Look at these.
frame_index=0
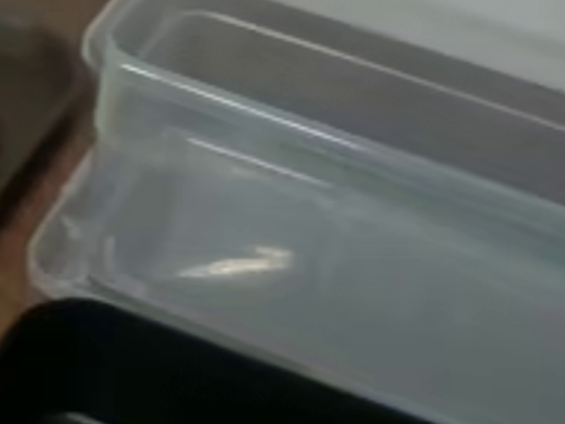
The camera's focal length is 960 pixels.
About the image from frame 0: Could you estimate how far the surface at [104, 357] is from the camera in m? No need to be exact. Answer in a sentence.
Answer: The z-distance from the camera to the surface at [104, 357] is 0.30 metres.
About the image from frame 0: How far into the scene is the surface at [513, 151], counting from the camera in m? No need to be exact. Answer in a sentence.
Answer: The camera sees the surface at [513, 151] at a depth of 0.41 metres.
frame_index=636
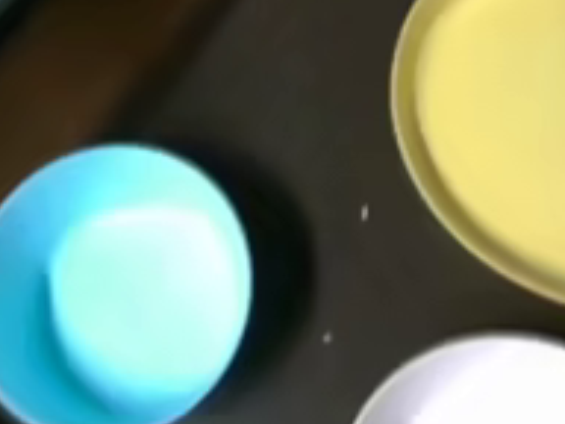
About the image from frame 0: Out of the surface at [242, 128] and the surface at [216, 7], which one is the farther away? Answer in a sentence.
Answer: Given the surface at [242, 128] and the surface at [216, 7], the farther one from the lens is the surface at [216, 7].
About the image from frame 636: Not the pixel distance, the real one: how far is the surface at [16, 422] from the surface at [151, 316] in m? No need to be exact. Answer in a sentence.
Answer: A straight line from the surface at [16, 422] to the surface at [151, 316] would be 0.08 metres long.
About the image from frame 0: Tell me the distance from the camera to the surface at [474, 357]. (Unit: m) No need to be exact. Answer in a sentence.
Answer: Seen from the camera, the surface at [474, 357] lies at a depth of 0.36 metres.
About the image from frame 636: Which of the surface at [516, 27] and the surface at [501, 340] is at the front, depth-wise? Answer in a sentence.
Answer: Comparing the surface at [516, 27] and the surface at [501, 340], the smaller distance from the camera belongs to the surface at [501, 340].
